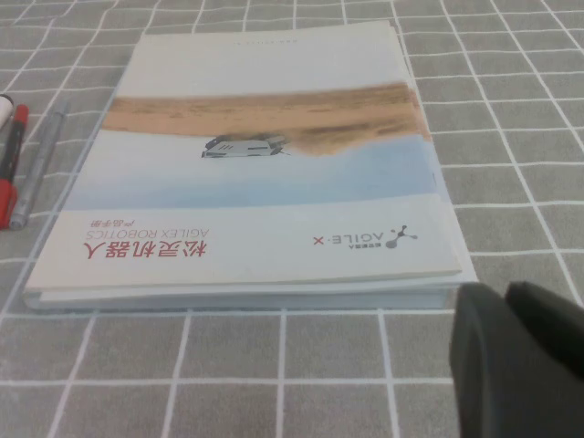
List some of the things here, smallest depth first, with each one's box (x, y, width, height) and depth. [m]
- white book: [25, 22, 449, 286], 0.335 m
- gray pen: [9, 101, 60, 129], 0.346 m

